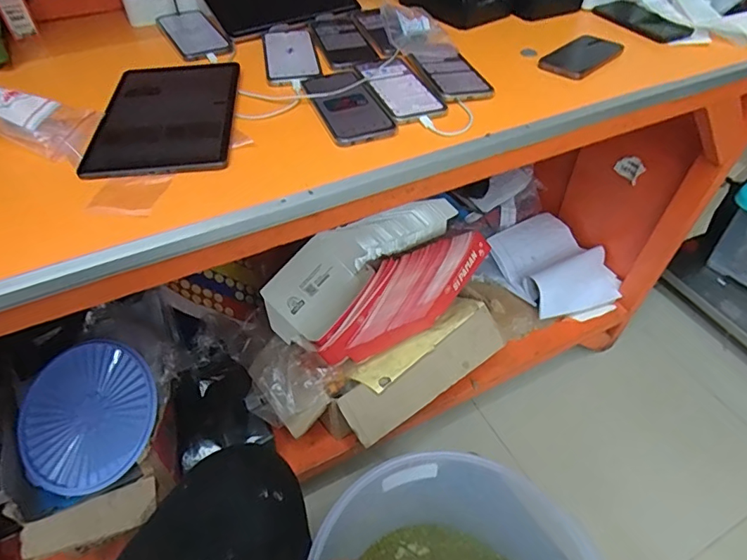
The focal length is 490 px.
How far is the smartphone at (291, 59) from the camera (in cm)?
74.6
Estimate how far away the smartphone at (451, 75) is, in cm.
69.9
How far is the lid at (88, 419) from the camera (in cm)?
84.4
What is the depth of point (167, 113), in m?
0.62
